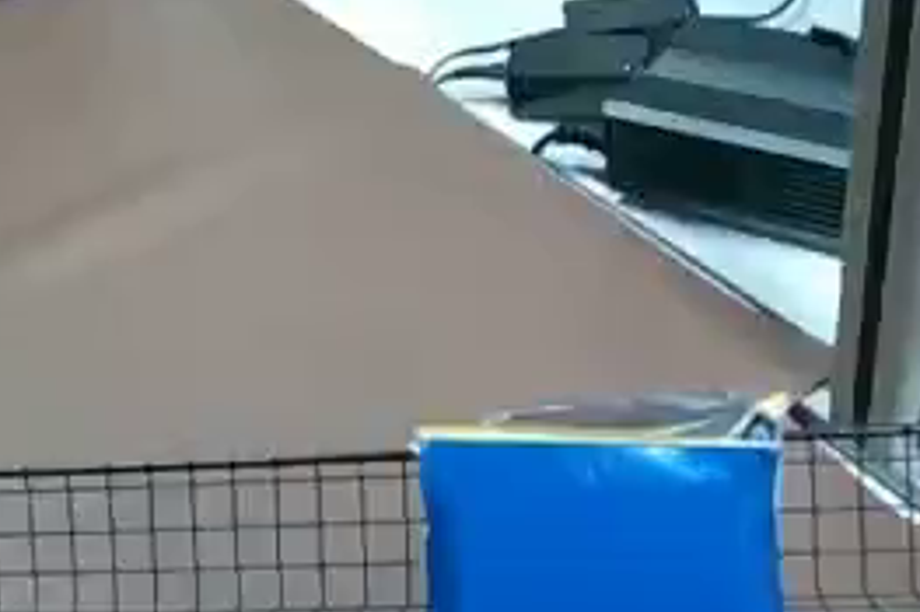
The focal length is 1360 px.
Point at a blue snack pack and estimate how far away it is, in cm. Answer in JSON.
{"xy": [603, 547], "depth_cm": 20.8}
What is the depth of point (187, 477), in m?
0.649
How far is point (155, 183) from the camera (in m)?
0.858
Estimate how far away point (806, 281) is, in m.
0.698
